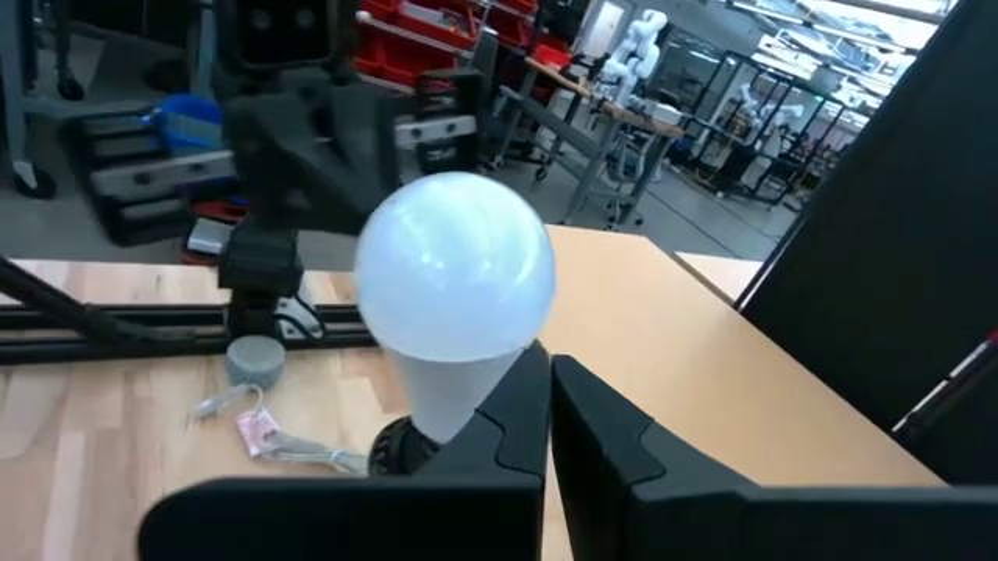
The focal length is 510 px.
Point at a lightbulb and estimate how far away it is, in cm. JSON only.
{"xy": [456, 254], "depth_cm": 12.7}
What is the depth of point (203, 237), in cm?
179.4
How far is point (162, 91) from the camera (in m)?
2.333
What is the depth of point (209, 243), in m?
1.794
